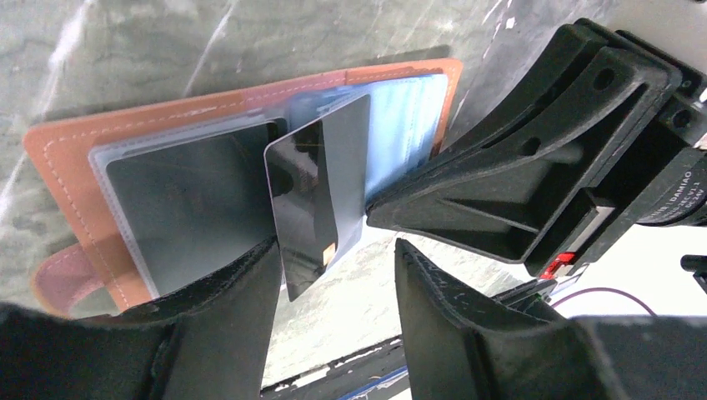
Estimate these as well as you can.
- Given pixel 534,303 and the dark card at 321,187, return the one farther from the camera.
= pixel 534,303
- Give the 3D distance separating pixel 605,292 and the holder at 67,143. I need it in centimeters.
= 86.5
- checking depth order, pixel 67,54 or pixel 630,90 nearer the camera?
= pixel 67,54
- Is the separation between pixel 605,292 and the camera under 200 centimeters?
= yes
